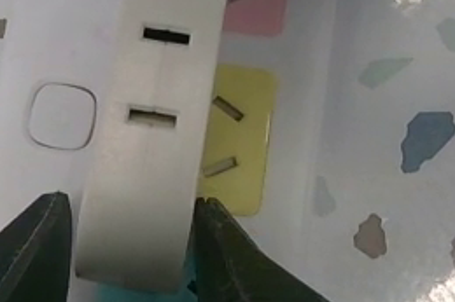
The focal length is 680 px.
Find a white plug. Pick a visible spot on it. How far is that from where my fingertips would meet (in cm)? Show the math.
Where the fingertips would meet: at (130, 210), depth ≈ 14.8 cm
White plug: at (140, 192), depth ≈ 10.1 cm
Ahead = object depth − fingertip depth = 10.1 − 14.8 = -4.7 cm
Right of the fingertips ≈ 0.4 cm
Down from the fingertips ≈ -1.0 cm
Total distance = √(ahead² + right² + down²) = √((-4.7)² + 0.4² + (-1.0)²) = 4.8 cm
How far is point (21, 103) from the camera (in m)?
0.16
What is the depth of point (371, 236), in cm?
17.8
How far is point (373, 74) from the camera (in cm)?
18.5
